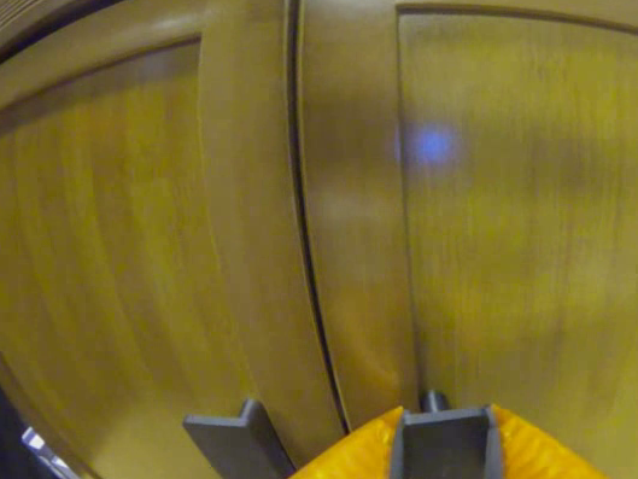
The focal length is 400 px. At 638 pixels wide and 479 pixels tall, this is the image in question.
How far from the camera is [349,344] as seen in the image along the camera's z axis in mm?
131

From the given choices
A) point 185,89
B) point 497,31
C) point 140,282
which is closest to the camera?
point 497,31

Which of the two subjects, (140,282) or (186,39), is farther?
(140,282)

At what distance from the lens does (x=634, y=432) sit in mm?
139

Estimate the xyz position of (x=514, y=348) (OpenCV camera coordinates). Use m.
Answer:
(0.075, 0.049, 0.131)

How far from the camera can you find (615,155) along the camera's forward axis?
102 millimetres

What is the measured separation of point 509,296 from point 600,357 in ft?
0.209

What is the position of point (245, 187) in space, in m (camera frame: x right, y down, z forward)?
(-0.024, -0.018, 0.120)

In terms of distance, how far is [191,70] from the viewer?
11.9cm

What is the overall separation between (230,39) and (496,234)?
0.115 meters

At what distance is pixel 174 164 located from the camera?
0.428 feet

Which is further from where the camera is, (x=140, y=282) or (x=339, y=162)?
(x=140, y=282)

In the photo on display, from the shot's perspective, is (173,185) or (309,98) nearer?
(309,98)

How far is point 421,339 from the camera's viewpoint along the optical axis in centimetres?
13.3

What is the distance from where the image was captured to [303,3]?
3.90 inches

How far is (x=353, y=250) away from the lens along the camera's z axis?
12.0 cm

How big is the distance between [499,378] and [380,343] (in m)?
0.057

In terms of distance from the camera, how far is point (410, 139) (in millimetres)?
112

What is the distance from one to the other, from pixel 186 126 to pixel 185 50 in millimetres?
31

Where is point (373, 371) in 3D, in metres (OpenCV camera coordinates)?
(0.018, 0.055, 0.133)

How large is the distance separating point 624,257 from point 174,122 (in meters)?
0.178

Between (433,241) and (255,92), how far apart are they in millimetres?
79

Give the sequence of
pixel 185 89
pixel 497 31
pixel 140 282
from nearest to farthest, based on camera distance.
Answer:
1. pixel 497 31
2. pixel 185 89
3. pixel 140 282
